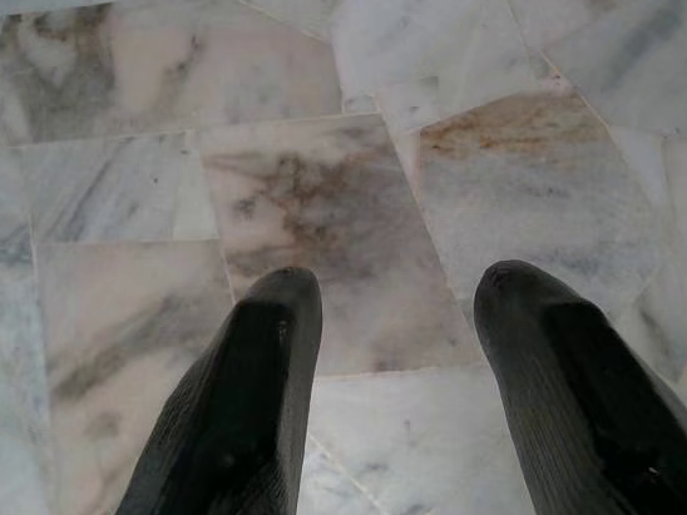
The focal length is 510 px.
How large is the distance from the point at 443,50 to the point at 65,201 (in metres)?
0.699

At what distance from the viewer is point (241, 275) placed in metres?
0.797

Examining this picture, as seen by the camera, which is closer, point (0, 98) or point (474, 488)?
point (474, 488)

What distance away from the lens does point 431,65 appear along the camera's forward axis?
33.55 inches

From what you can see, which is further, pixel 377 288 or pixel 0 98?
pixel 0 98

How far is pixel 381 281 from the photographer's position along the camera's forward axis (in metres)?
0.753

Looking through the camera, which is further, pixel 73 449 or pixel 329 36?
pixel 329 36

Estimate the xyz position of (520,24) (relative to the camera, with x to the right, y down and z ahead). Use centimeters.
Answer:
(30.5, -40.1, 85.1)

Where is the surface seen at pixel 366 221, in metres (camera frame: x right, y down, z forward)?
(0.036, -0.055, 0.788)

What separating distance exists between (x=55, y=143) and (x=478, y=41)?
77.0cm

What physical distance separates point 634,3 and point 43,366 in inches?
44.80

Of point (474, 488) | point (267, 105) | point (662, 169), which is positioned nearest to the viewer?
point (474, 488)

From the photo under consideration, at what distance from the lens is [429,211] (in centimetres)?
77.6

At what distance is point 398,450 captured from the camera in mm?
679

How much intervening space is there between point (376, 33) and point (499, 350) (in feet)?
2.935

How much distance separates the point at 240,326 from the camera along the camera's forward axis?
0.235 ft

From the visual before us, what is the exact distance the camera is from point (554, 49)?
32.70 inches

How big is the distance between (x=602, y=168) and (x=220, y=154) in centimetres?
61.7

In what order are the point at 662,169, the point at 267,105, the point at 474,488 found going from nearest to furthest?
1. the point at 474,488
2. the point at 662,169
3. the point at 267,105

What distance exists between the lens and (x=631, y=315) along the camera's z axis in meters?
0.683

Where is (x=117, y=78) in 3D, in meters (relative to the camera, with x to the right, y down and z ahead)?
(-0.417, -0.331, 0.945)

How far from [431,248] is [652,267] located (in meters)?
0.312

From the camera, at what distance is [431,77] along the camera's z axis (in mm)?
846
